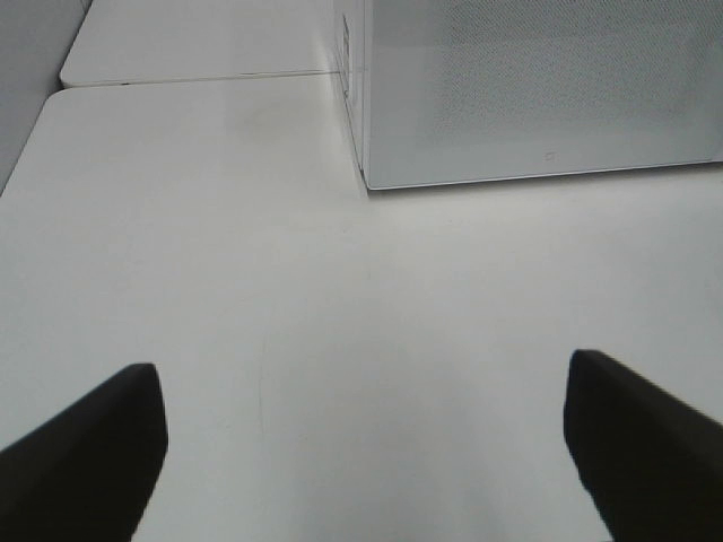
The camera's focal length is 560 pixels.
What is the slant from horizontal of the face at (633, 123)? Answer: 89°
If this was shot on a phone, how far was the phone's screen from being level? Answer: 40°
